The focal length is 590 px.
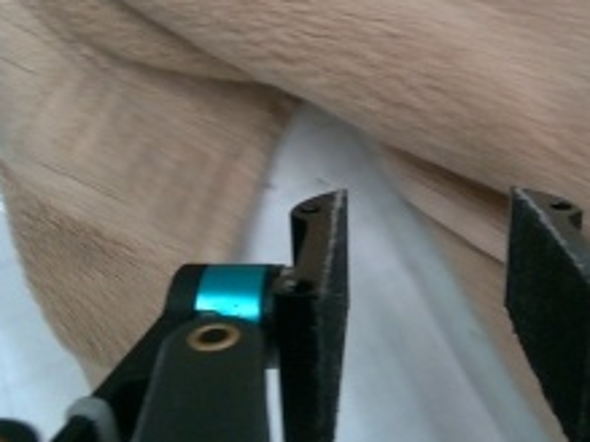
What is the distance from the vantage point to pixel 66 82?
0.625 feet

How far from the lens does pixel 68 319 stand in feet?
0.541

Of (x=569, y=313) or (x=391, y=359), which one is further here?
(x=391, y=359)

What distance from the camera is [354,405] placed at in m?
0.158

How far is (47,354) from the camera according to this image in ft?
0.577

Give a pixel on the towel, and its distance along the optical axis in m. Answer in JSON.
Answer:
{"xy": [550, 57], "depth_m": 0.163}

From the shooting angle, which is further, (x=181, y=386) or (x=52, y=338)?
(x=52, y=338)

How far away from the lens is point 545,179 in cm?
15.1

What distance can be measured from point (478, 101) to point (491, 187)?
0.023 meters

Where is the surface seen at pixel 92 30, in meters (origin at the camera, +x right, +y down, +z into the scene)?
(-0.061, -0.059, 0.189)

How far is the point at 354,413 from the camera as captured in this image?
157mm

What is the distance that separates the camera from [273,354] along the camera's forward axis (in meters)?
0.076

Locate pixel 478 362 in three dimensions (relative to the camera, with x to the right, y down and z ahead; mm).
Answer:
(51, 39, 158)

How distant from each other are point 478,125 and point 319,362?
9.8 centimetres

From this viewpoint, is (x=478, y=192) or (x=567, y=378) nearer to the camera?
(x=567, y=378)

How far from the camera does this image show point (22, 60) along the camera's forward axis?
0.640ft

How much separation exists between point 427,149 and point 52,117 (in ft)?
0.374
